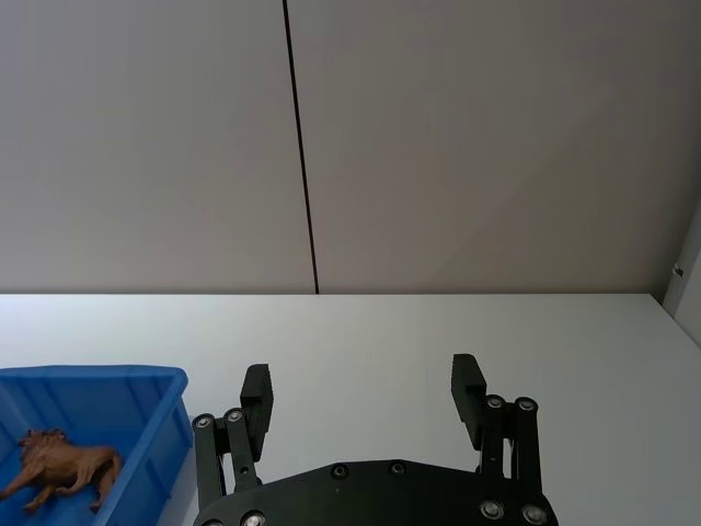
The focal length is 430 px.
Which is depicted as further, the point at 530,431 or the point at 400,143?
the point at 400,143

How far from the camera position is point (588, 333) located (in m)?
0.475

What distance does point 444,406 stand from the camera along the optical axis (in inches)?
15.86

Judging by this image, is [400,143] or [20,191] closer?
[400,143]

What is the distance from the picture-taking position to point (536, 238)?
1.671ft

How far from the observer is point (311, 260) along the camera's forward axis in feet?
1.832

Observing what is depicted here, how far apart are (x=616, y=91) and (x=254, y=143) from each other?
0.376 m

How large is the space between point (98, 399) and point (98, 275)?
286 millimetres

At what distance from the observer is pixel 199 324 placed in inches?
20.83

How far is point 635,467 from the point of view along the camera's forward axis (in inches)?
13.31

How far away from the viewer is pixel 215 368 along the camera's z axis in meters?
0.462

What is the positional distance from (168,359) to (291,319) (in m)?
0.146

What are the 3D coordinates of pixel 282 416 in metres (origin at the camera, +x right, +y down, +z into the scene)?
(-0.062, 0.143, 0.402)

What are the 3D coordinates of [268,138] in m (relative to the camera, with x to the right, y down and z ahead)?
(-0.089, -0.140, 0.483)

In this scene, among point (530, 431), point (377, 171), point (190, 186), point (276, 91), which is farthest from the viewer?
point (190, 186)

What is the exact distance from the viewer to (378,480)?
108mm

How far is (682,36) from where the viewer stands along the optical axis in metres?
0.391

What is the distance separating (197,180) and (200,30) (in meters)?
0.163

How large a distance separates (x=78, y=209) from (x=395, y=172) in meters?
0.410

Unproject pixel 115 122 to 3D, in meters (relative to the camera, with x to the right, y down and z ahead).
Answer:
(-0.267, -0.162, 0.490)

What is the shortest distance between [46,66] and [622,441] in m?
0.676

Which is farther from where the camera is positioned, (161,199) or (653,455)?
(161,199)

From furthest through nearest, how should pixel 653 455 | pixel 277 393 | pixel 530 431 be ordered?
pixel 277 393, pixel 653 455, pixel 530 431
